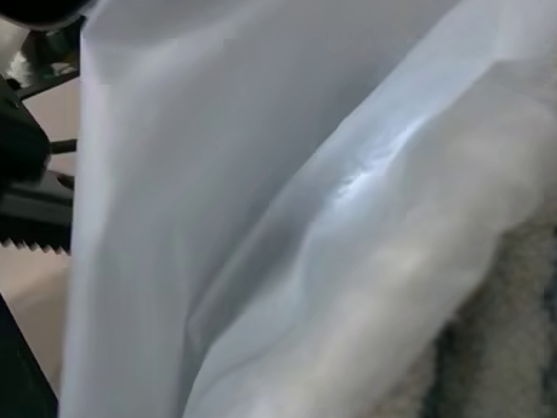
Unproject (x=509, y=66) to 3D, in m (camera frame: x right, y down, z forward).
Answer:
(0.029, -0.018, 0.068)

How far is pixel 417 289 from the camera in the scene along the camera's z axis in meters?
0.060

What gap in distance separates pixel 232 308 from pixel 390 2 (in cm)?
8.0

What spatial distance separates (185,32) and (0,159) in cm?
3.9

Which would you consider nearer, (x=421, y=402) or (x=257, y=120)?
(x=421, y=402)

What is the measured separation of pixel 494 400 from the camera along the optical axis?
2.42 inches

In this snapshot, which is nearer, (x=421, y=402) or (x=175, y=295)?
(x=421, y=402)

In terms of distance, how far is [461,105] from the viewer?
6.8 cm

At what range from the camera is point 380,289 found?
0.199ft

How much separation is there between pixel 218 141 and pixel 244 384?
0.171ft

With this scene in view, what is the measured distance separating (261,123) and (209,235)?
28 millimetres

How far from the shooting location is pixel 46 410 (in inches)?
3.37

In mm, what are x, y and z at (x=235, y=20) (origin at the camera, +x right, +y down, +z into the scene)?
(-8, -36, 109)

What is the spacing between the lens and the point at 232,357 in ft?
0.226

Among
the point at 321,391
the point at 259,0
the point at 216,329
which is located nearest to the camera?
the point at 321,391

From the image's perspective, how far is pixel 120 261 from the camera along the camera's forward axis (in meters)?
0.083

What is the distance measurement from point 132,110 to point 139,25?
0.017 meters

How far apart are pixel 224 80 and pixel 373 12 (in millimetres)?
39

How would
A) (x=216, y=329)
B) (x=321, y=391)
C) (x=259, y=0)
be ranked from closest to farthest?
(x=321, y=391) < (x=216, y=329) < (x=259, y=0)

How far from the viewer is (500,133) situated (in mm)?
65

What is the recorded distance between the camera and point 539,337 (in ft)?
0.208

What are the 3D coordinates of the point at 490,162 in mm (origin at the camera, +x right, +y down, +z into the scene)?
(24, -5, 63)
